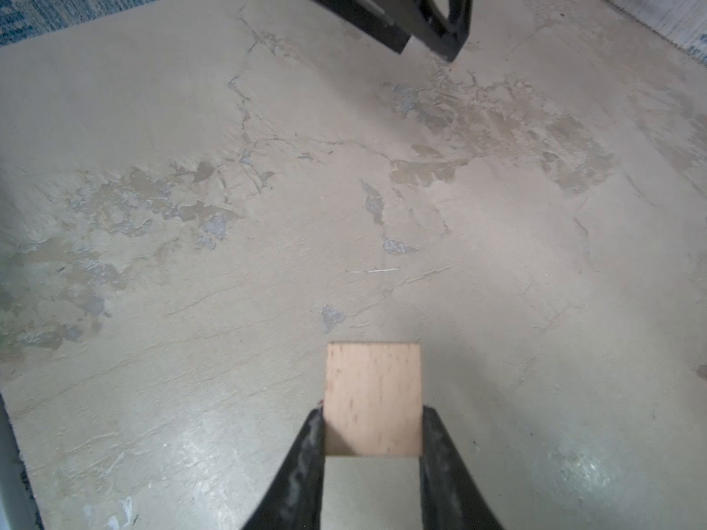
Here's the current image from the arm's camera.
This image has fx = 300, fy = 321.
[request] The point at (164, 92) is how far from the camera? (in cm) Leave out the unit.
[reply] 28.0
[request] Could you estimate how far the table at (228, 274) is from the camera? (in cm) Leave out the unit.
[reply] 21.8
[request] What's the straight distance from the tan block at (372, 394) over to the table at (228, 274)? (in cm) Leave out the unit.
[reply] 16.2
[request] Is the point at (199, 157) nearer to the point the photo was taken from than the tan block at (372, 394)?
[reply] Nope.
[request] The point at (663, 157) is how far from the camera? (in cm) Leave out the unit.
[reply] 27.6
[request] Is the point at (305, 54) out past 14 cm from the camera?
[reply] Yep.
